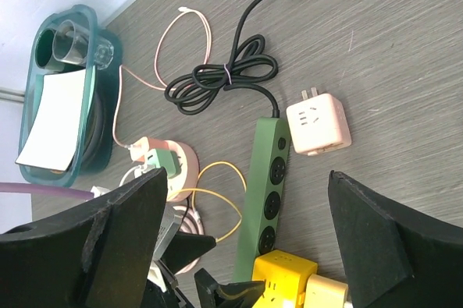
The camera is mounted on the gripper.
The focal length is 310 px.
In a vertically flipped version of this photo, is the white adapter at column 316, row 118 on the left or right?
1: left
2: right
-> 2
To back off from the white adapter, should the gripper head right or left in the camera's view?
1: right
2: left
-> 2
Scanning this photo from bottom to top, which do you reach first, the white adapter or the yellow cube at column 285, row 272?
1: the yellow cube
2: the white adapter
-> 1
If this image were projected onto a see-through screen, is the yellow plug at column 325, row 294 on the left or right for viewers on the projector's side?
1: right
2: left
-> 1
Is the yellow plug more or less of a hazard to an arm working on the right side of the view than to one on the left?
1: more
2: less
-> 1
